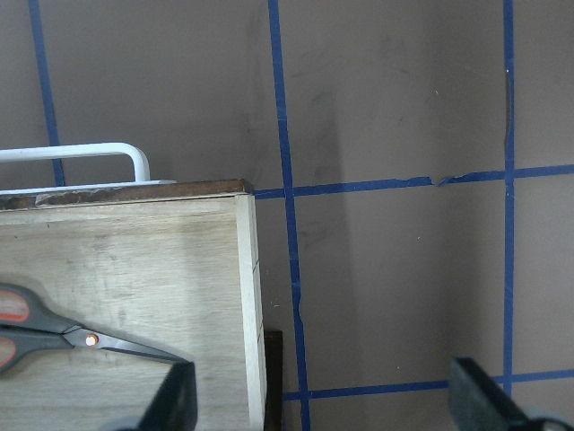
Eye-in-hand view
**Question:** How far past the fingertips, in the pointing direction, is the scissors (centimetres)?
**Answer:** 17.7 centimeters

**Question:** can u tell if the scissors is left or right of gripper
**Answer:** Left

